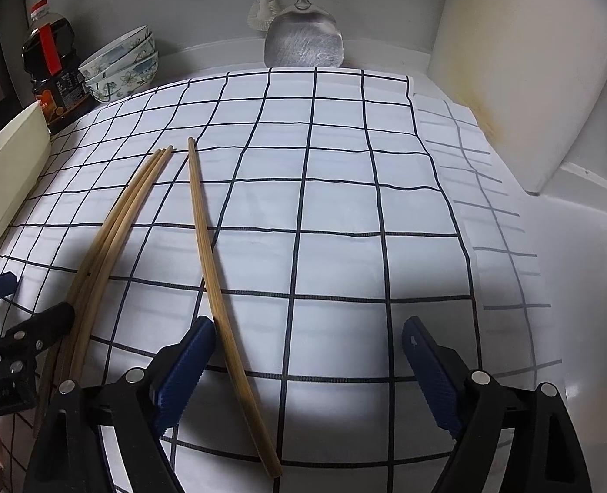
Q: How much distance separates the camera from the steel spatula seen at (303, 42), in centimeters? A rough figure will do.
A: ~24 cm.
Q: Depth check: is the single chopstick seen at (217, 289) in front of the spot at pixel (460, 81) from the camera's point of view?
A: Yep.
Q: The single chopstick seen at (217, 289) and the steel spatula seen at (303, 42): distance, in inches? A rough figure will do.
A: ~11 in.
